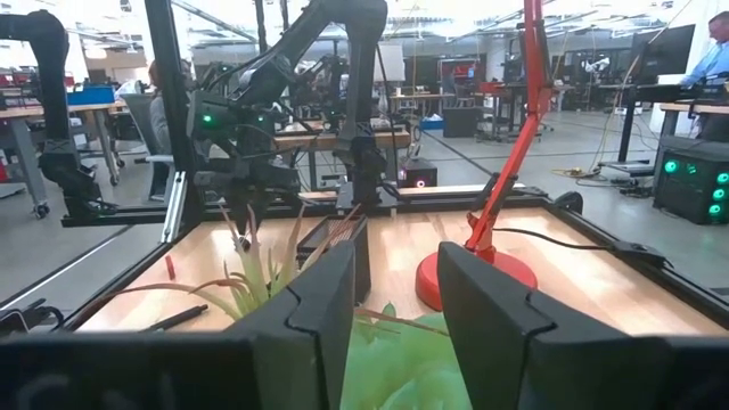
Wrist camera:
Question: From fingertips to the dark pen, what's the distance?
A. 791 mm B. 411 mm C. 213 mm D. 1525 mm
Answer: B. 411 mm

Question: Camera view: the red desk lamp left or right of the gripper?
A. right B. left
Answer: A. right

Question: Is the red desk lamp beyond where the jaws end up after a 150 mm advance along their pointing direction?
A. No B. Yes
Answer: B. Yes

